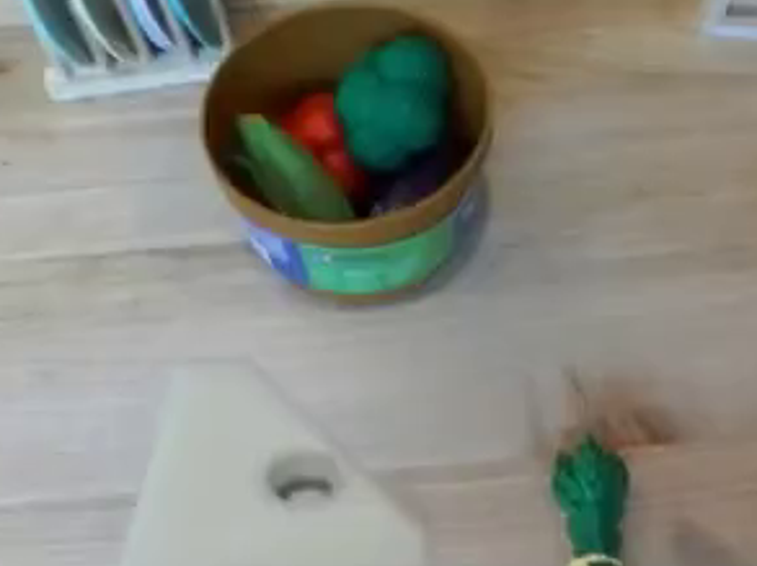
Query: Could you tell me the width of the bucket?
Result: About 135 mm
